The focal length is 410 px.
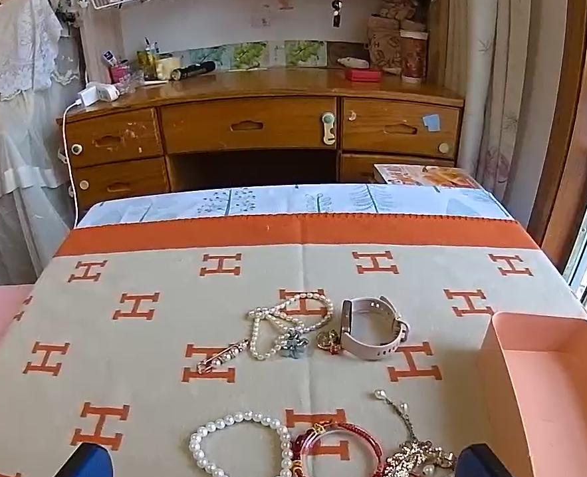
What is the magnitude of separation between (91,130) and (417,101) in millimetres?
932

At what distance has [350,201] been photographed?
1.962 ft

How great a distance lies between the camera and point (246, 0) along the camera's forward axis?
1.39 metres

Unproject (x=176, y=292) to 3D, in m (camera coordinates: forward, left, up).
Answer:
(0.423, 0.125, -0.055)

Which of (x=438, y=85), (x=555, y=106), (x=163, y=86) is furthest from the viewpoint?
(x=163, y=86)

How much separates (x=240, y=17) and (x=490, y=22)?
36.31 inches

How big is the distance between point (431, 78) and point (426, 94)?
24.4 centimetres

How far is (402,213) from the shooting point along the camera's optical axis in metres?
0.56

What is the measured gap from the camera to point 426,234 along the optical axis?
51.2 cm

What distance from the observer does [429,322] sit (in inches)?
14.64

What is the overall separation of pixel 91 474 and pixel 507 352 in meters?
0.35

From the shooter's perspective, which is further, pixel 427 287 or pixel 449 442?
pixel 427 287

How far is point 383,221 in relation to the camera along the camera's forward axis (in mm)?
541

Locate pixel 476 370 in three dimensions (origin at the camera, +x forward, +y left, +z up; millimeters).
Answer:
(317, -161, -108)

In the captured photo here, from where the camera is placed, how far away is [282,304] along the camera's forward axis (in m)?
0.39

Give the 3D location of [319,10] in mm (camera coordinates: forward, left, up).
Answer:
(1397, -103, 888)

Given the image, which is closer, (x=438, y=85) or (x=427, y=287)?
(x=427, y=287)

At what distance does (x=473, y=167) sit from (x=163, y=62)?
3.645 ft

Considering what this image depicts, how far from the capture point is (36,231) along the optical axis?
1.17m

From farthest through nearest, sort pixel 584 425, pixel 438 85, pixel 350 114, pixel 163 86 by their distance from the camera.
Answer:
pixel 163 86 > pixel 438 85 > pixel 350 114 > pixel 584 425

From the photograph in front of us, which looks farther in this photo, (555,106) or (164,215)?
(555,106)

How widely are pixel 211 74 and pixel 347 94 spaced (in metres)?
0.61

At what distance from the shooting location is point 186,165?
1.22m
